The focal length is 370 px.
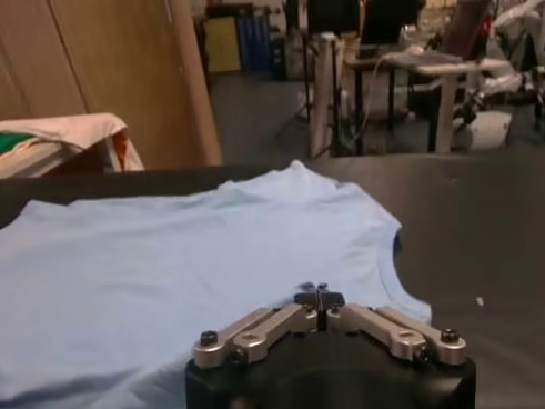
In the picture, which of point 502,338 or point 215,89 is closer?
point 502,338

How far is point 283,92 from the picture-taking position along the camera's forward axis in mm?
5317

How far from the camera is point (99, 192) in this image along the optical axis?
0.67m

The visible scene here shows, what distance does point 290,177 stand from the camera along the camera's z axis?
61.8 cm

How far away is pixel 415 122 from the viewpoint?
11.493 feet

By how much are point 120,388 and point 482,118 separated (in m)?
3.00

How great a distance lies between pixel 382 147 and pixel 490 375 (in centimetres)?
284.5

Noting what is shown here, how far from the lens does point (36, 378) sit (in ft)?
1.01

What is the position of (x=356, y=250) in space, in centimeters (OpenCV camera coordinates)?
(9.9, 5.4, 42.1)

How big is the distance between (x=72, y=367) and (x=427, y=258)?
1.177ft

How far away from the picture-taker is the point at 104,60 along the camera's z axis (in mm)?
1811

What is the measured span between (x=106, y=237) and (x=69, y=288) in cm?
10.6

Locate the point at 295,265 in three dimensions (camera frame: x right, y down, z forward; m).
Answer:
(0.027, 0.069, 0.414)

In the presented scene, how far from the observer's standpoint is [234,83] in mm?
6363

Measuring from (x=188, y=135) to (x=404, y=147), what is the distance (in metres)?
1.79

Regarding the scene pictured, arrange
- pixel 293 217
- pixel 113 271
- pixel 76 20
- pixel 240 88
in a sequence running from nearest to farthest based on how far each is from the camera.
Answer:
pixel 113 271 < pixel 293 217 < pixel 76 20 < pixel 240 88

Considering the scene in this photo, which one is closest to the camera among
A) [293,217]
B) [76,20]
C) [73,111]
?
[293,217]

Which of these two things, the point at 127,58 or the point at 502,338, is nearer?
the point at 502,338

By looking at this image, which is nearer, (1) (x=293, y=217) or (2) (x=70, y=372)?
(2) (x=70, y=372)

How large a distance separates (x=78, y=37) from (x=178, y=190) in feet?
4.93

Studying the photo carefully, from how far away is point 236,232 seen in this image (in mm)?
491

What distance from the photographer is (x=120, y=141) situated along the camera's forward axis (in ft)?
4.44

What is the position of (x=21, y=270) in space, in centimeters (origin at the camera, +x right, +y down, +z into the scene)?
(-30.9, 8.2, 47.0)
